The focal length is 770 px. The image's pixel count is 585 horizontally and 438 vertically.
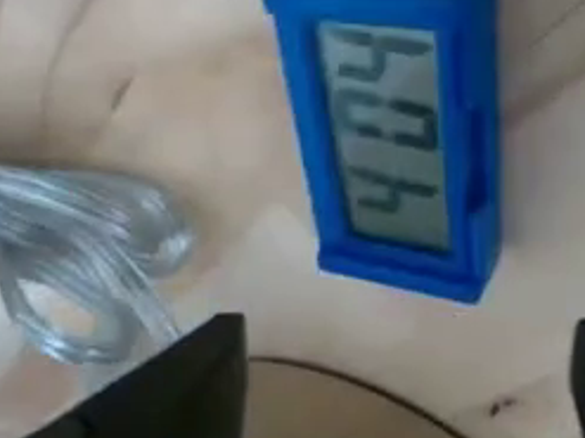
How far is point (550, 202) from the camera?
0.455 ft

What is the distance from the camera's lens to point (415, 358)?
18.8 centimetres

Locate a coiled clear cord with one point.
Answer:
[34,237]

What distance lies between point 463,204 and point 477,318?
0.046m

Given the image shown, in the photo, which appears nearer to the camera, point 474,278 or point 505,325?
point 474,278

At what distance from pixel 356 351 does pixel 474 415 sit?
34mm

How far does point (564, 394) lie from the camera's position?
169 mm

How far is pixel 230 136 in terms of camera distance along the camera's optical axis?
0.172 meters

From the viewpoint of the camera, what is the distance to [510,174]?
0.457ft

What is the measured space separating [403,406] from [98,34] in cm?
11.8

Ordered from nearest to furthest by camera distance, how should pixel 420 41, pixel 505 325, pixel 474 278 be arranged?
pixel 420 41 < pixel 474 278 < pixel 505 325

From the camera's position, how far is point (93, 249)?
0.647 ft

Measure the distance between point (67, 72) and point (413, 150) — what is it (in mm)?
96

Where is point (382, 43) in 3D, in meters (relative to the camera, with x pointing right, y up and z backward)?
(0.014, 0.027, -0.118)

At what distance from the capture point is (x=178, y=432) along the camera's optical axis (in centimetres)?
7.5

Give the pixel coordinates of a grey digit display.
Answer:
[391,121]

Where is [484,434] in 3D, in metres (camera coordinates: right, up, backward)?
(0.049, -0.055, -0.194)

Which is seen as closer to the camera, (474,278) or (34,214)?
(474,278)

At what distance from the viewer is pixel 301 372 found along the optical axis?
0.209 metres
